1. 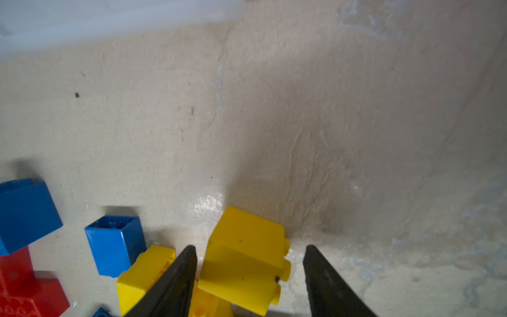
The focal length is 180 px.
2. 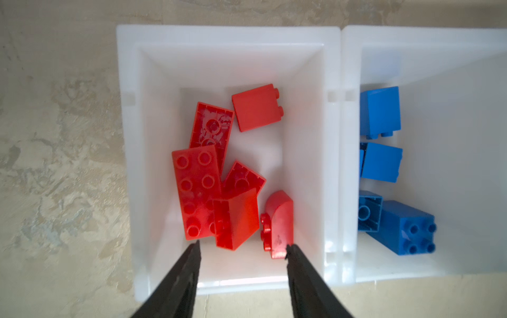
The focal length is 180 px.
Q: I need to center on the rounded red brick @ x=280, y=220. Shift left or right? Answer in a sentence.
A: To grasp the rounded red brick @ x=280, y=220, the jaws have to slide right.
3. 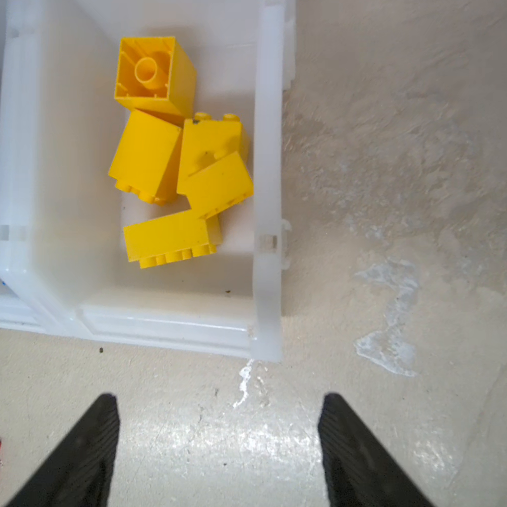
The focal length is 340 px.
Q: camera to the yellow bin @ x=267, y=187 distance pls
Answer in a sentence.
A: The yellow bin @ x=267, y=187 appears at a camera distance of 13.1 centimetres.
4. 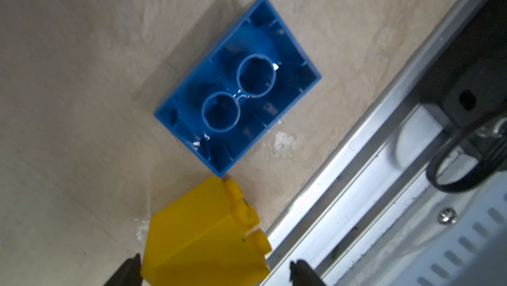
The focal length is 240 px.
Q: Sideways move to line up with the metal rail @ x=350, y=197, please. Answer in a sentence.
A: The lateral move that lines the hand up with the metal rail @ x=350, y=197 is 6.9 centimetres to the right.
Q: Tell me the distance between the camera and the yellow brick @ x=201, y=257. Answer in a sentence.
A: Measured from the camera, the yellow brick @ x=201, y=257 is 8.6 centimetres away.
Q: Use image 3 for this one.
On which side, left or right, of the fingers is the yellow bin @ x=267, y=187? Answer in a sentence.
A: Aligning the TCP with the yellow bin @ x=267, y=187 requires a shift to the right.
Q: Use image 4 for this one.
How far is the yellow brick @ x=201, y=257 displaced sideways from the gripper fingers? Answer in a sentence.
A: Measured left/right from the fingertips, the yellow brick @ x=201, y=257 sits 0.5 centimetres to the left.
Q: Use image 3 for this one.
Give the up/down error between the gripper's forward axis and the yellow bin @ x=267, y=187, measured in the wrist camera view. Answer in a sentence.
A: The gripper's vertical error to the yellow bin @ x=267, y=187, expressed in its own frame, is 4.0 centimetres up.
